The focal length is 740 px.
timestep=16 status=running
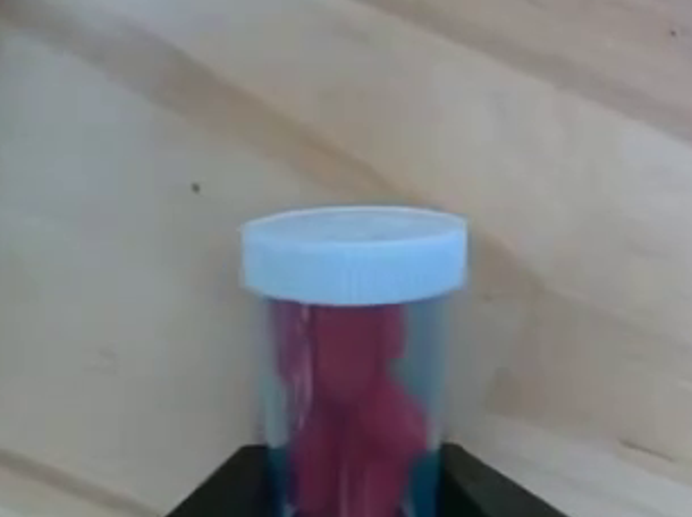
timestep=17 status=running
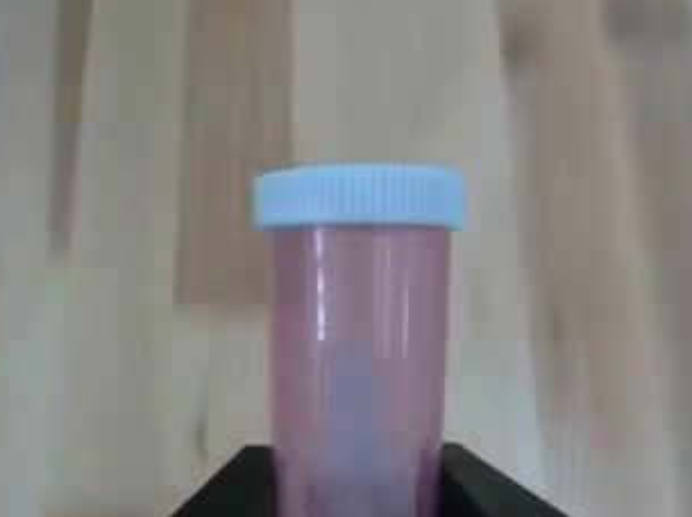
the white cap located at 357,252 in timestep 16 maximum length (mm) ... 27
